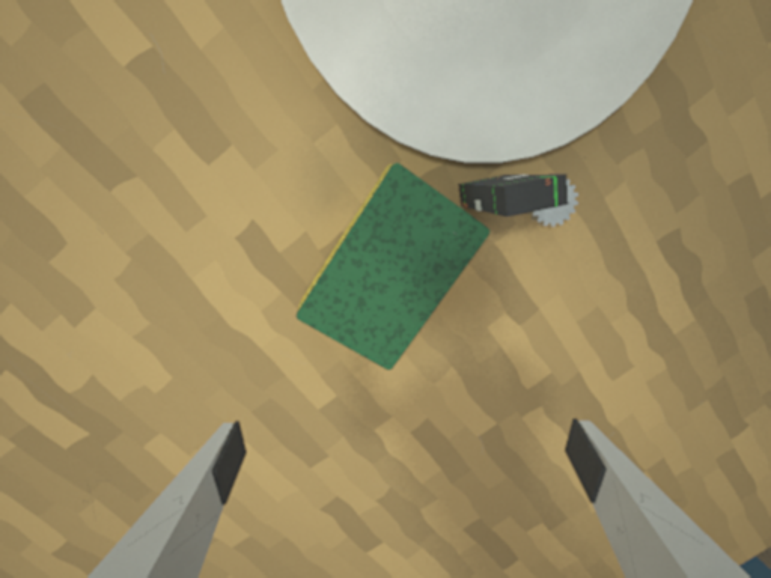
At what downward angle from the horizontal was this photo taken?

73°.

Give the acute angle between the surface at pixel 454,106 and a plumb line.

79°.

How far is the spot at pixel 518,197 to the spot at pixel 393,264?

85 mm.

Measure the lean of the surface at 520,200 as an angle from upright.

90°.

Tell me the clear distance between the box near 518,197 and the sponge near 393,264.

4 mm.

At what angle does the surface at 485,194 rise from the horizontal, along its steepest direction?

90°.

